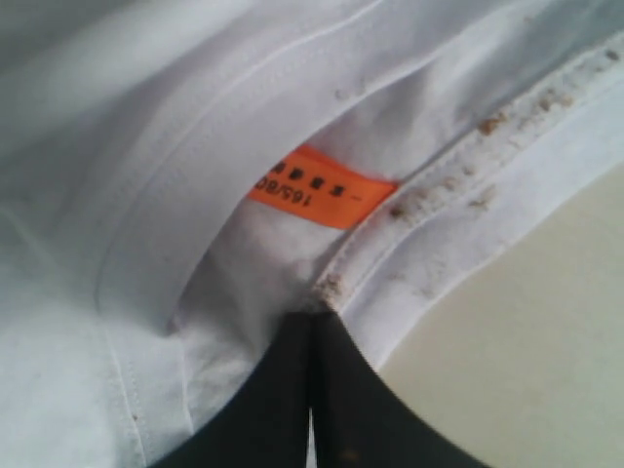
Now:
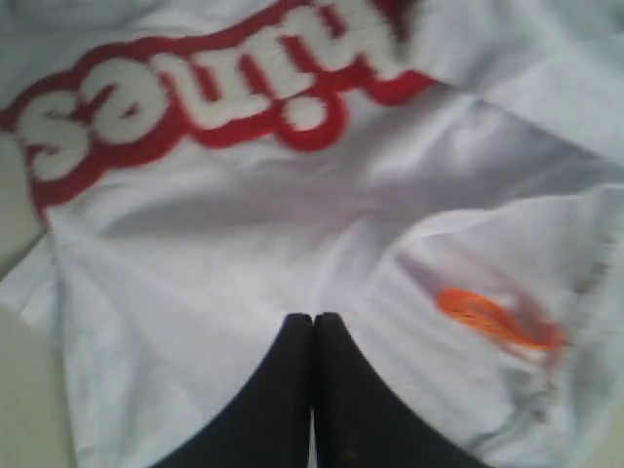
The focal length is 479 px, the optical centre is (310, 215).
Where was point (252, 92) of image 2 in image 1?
out of view
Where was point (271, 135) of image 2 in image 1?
out of view
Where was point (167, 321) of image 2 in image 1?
out of view
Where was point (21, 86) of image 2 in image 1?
out of view
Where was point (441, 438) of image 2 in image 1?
on the gripper
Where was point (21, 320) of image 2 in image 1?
out of view
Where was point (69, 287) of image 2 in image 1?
out of view
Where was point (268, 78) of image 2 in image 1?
out of view
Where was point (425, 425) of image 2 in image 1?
on the gripper
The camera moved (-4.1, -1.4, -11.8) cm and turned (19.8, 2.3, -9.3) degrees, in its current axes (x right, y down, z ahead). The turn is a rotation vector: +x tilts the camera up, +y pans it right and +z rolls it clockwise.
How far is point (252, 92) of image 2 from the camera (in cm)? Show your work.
Match in image 1: out of view, so can't triangulate
Estimated depth ≈ 24.5 cm
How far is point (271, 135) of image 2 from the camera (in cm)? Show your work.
Match in image 1: out of view, so can't triangulate
Estimated depth ≈ 24.0 cm
